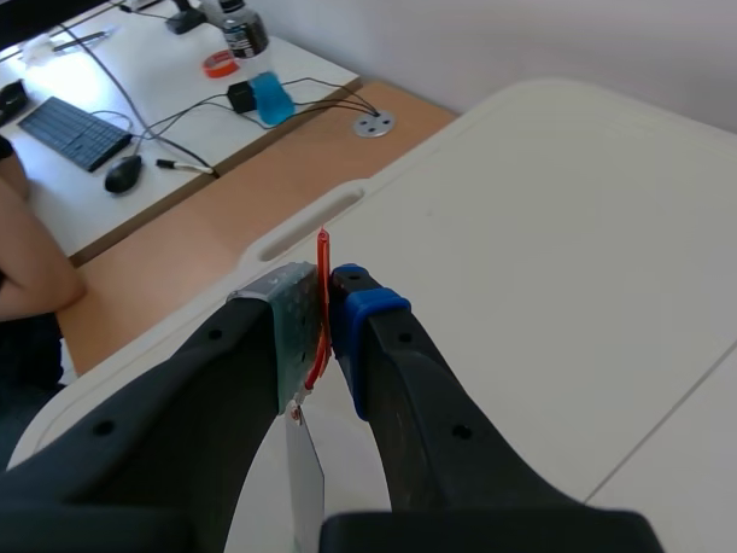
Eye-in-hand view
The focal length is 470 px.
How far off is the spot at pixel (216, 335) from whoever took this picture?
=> Estimated at 0.091 metres.
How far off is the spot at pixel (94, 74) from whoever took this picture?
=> Estimated at 1.224 metres.
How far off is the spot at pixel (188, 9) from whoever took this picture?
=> Estimated at 1.312 metres.
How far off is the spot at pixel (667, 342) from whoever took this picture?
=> Estimated at 0.262 metres.
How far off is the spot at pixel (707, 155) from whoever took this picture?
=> Estimated at 0.337 metres.
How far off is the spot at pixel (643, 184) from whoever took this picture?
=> Estimated at 0.335 metres.
